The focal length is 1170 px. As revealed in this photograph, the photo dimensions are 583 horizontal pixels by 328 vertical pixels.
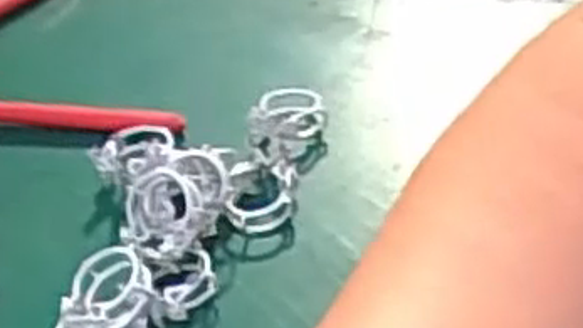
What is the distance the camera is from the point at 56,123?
1.498 ft

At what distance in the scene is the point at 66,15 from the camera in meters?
0.523

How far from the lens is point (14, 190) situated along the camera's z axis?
437 millimetres

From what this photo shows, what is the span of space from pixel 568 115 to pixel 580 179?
2.0 centimetres

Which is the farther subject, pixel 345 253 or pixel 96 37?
pixel 96 37

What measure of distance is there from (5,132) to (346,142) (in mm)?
134

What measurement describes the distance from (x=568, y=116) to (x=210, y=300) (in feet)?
0.459

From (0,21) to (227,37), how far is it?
4.03 inches

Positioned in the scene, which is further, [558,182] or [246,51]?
[246,51]

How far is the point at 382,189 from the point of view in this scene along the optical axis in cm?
41.5

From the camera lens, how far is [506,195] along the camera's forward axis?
0.947 feet

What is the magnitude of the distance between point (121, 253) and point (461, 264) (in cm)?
13.4

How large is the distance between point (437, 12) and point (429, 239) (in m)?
0.224

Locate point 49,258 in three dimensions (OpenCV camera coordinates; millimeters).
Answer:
(-85, 33, 416)

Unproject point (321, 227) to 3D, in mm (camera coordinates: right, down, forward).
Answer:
(10, 22, 405)

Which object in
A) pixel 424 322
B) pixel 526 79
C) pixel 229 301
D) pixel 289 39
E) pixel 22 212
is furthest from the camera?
pixel 289 39

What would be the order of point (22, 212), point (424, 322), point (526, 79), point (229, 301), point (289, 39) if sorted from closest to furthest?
point (424, 322) → point (526, 79) → point (229, 301) → point (22, 212) → point (289, 39)

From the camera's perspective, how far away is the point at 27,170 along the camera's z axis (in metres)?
0.445

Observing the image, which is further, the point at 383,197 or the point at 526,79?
the point at 383,197

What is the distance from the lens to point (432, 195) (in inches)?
11.81

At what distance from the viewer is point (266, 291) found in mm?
387

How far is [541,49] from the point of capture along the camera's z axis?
0.321 meters

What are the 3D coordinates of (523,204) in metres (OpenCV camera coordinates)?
(0.057, 0.010, 0.287)
